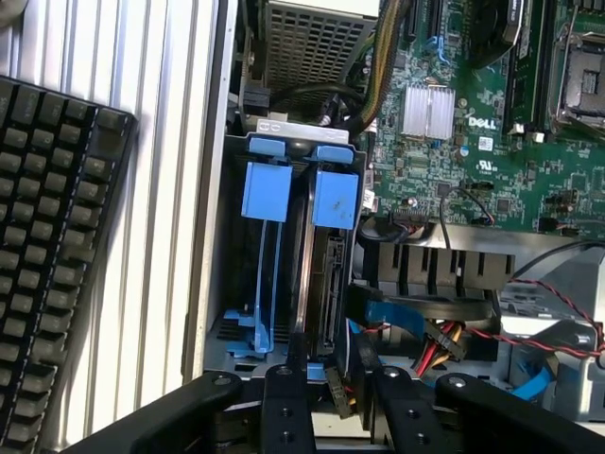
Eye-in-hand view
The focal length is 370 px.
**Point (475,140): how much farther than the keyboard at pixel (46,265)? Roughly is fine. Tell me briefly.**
By about 45 millimeters.

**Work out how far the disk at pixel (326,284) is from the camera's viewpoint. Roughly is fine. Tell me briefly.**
The depth is 189 millimeters.

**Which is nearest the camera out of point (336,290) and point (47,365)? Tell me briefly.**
I'd say point (336,290).

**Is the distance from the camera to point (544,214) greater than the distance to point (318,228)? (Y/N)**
Y

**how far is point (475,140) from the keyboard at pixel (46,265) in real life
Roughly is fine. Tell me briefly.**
It comes to 374 millimeters.

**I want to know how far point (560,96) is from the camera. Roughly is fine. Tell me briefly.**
335 millimeters, roughly.

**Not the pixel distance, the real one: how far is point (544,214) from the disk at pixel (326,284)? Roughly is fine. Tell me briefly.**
Approximately 265 millimeters.

